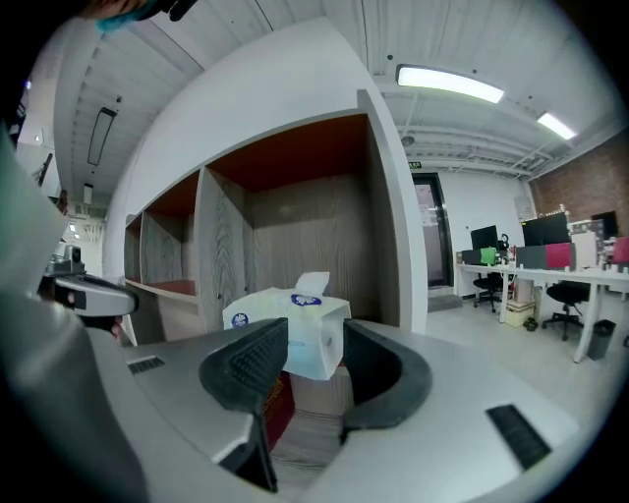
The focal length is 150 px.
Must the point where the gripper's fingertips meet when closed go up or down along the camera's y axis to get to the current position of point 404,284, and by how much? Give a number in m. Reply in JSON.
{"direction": "up", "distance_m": 0.023}

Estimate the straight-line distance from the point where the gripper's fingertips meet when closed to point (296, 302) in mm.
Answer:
21

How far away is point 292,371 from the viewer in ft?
0.366

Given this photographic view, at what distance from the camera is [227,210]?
0.237 m

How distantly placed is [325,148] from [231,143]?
346 mm

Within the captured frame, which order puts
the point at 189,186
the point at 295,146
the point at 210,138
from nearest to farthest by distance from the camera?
1. the point at 295,146
2. the point at 189,186
3. the point at 210,138

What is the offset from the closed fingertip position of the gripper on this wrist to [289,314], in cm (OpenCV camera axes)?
(-1.6, 0.6, 2.0)

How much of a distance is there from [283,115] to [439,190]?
3496 mm

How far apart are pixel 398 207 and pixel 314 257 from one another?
0.176 m

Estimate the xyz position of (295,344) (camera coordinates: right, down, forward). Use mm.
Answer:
(-17, 85, 118)

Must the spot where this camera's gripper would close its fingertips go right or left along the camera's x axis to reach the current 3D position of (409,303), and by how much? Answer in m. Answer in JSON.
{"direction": "right", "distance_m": 0.088}

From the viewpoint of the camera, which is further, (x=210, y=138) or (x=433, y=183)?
(x=433, y=183)

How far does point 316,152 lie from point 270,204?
0.144 meters

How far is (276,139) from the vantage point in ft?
0.527

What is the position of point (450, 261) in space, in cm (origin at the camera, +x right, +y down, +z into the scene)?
(264.7, 25.1, 229.8)

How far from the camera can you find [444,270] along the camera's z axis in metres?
2.336

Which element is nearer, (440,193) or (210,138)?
(210,138)

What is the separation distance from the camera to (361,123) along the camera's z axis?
140mm

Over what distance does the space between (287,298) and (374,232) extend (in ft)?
0.554

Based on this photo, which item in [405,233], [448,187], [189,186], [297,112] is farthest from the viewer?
[448,187]

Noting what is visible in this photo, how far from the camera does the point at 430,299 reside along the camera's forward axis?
2269mm

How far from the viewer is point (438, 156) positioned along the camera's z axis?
2125mm

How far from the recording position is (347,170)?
244 mm

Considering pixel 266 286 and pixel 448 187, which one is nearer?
pixel 266 286

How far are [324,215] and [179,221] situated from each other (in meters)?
0.466

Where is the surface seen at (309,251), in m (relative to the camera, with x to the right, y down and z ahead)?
(-0.011, 0.004, 0.270)

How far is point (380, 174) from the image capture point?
138 mm
